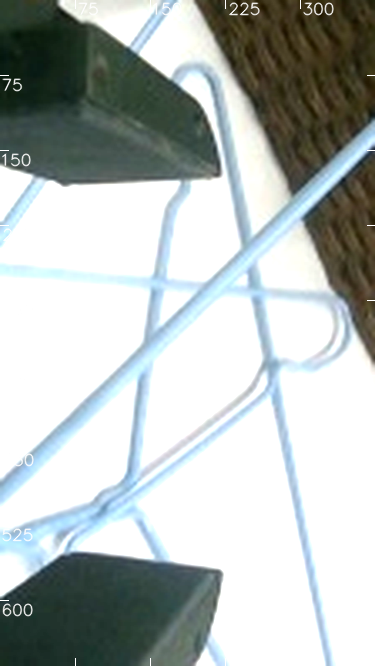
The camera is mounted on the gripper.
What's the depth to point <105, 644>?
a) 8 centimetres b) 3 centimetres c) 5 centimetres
a
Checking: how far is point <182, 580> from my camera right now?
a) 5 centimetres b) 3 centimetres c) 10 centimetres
c
